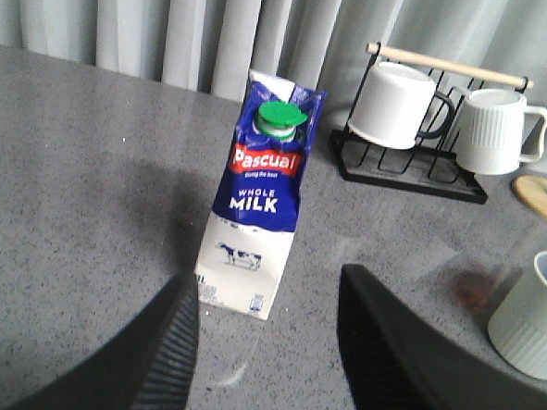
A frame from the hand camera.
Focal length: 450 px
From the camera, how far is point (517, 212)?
0.679 m
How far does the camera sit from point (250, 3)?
0.653 m
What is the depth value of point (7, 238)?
0.416 m
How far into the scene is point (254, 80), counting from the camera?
0.336 m
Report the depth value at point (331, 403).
0.365 m
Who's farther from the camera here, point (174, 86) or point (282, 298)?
point (174, 86)
